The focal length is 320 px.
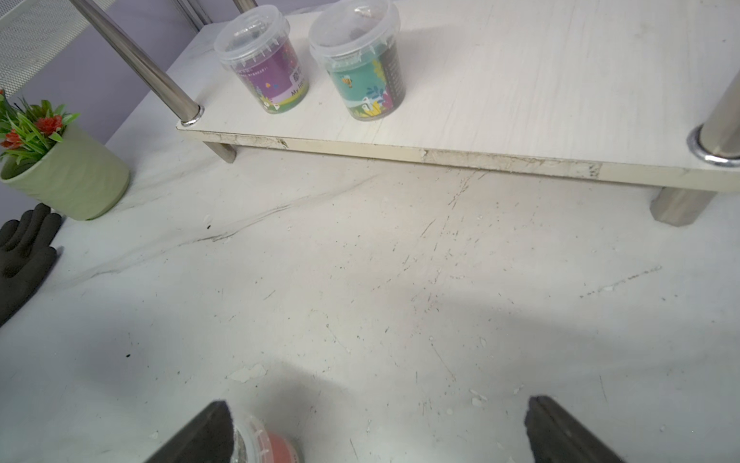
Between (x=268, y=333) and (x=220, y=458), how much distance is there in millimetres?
199

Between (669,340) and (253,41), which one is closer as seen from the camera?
(669,340)

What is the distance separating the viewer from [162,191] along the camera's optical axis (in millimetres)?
446

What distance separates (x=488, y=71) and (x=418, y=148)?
8.7cm

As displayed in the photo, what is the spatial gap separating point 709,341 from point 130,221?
57.7cm

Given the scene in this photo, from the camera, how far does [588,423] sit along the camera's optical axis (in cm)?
18.5

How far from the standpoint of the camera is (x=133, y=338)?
0.331 meters

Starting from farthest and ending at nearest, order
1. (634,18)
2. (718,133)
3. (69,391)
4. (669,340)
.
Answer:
(69,391), (634,18), (669,340), (718,133)

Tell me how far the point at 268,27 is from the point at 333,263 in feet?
0.673

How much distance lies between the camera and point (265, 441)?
0.611 ft

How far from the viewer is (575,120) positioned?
0.686ft

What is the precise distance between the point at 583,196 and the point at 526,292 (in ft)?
0.291

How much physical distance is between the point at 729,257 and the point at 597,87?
5.16 inches

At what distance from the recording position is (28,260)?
44.5cm

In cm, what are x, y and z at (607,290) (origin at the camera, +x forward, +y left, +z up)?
(21.4, -16.0, -3.7)

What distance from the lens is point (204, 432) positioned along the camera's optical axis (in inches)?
3.31

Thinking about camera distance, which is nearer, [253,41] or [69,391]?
[253,41]

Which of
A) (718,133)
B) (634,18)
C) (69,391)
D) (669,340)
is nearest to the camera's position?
(718,133)

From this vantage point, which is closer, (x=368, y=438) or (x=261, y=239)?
(x=368, y=438)

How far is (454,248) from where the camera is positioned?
10.44 inches

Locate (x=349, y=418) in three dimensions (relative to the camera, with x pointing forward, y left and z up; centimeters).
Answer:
(22.8, 1.4, -12.3)

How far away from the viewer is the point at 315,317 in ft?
0.903

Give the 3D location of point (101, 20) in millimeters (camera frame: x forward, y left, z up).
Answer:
(287, 235, 172)
